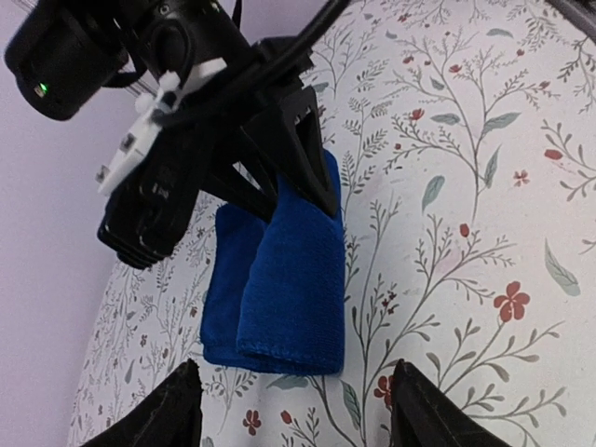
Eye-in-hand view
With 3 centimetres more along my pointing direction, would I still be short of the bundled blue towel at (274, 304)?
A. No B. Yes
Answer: B
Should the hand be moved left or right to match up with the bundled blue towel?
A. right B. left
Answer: B
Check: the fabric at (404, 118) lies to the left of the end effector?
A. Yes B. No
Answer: B
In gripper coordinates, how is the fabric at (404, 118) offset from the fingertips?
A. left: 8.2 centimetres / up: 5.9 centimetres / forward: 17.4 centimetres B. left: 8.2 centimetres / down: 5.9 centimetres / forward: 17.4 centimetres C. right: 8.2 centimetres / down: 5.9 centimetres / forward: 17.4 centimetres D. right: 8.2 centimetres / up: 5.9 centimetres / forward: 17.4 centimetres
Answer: D
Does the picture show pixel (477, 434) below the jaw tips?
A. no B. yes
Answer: B
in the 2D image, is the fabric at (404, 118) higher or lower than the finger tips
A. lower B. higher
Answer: B
